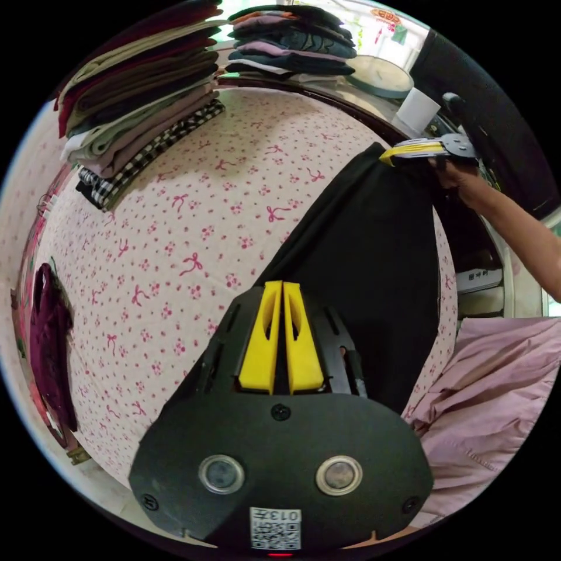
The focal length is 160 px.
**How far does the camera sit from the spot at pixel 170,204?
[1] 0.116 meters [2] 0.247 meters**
2

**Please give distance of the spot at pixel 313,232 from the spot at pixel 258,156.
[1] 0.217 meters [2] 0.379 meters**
1

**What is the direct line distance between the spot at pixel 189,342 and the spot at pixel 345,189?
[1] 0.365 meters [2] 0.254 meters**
1

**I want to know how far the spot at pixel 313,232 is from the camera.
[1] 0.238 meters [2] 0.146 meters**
1

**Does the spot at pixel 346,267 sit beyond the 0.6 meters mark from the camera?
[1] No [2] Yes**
1

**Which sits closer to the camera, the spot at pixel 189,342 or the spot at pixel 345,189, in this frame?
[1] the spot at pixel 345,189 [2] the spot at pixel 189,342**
2

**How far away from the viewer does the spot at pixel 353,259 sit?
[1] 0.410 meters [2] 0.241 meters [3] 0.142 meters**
2

